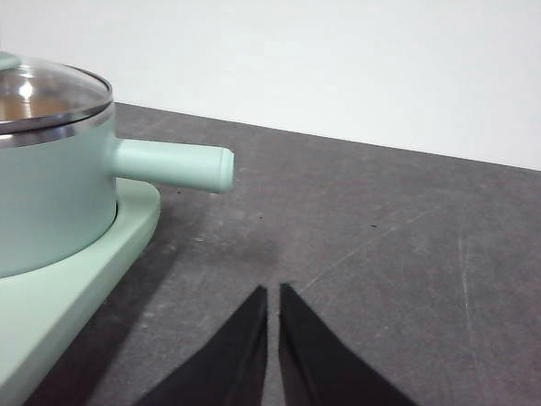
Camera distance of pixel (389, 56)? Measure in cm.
Depth: 64.3 centimeters.

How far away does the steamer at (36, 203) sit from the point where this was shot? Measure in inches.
Around 9.2 inches.

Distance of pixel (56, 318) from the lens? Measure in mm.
That's 221 millimeters.

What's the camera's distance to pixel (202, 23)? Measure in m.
Roughly 0.662 meters.

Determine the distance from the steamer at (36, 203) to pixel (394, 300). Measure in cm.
Approximately 28.0 centimeters.

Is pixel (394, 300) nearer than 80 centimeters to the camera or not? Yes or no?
Yes.

